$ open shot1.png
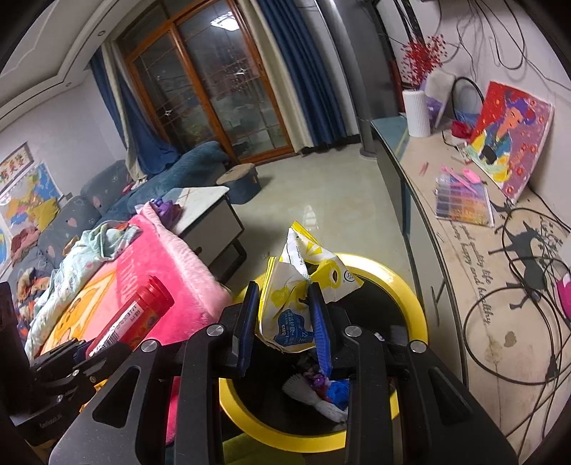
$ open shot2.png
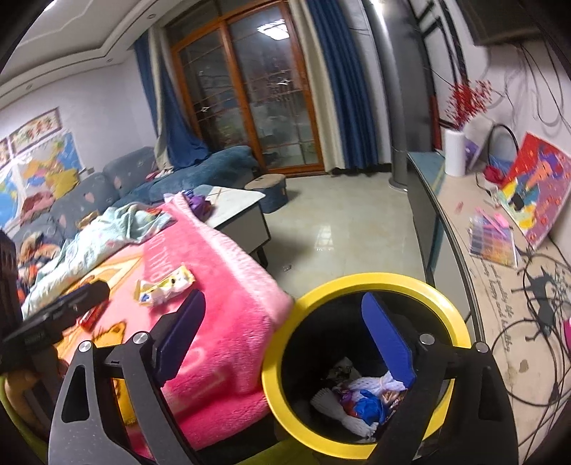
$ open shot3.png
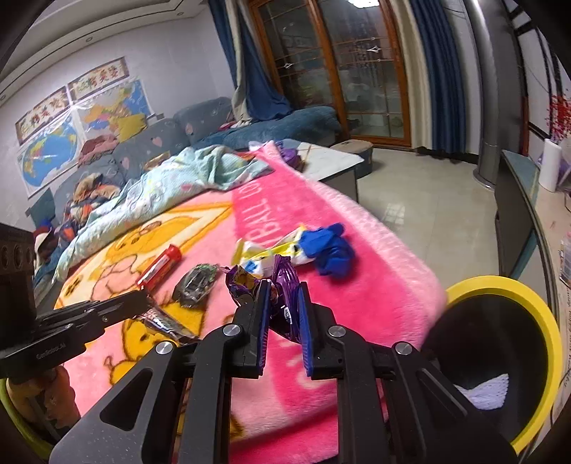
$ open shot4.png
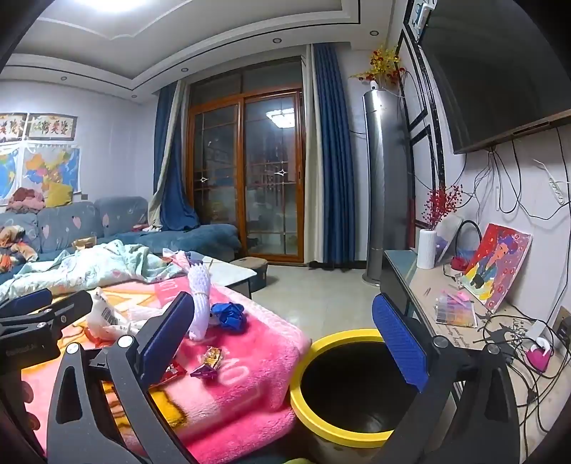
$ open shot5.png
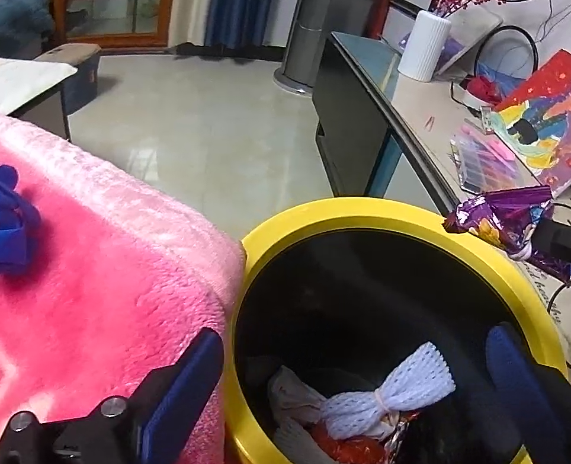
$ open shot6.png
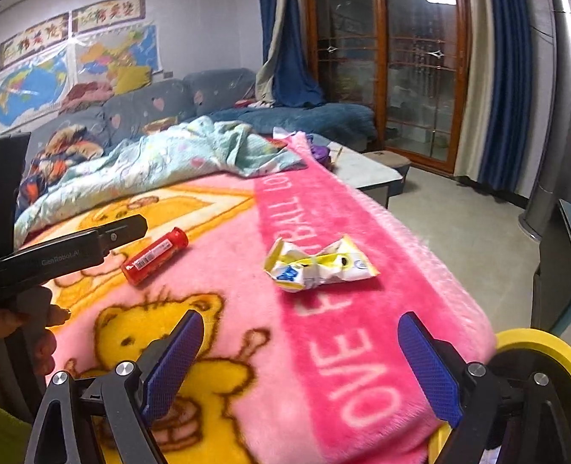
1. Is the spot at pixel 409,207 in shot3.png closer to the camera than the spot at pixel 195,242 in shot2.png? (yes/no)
no
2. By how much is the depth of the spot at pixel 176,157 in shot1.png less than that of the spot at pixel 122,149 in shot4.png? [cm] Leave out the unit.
40.3
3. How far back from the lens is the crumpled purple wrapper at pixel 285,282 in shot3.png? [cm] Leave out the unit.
12.4
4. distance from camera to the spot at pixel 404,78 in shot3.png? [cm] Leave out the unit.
146.8
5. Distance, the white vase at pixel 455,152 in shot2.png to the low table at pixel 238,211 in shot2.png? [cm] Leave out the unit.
98.4
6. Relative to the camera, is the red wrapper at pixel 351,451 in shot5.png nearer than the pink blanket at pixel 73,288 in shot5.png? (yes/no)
no
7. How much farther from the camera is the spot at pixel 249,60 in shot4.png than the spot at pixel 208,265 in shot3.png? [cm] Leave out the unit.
194.9
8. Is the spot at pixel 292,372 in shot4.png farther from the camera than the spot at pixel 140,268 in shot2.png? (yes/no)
no
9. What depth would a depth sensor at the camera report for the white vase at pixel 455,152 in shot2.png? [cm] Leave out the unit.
65.5
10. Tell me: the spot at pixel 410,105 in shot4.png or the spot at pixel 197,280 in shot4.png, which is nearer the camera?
spot at pixel 197,280 in shot4.png
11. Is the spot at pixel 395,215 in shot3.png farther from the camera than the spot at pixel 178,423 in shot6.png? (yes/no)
yes
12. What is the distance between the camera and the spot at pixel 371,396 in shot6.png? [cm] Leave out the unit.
15.9
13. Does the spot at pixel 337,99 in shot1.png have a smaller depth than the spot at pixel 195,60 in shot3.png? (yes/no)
yes
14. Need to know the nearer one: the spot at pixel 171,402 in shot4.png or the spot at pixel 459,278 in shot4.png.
spot at pixel 171,402 in shot4.png
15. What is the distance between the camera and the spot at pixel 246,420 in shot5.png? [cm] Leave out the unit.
17.5
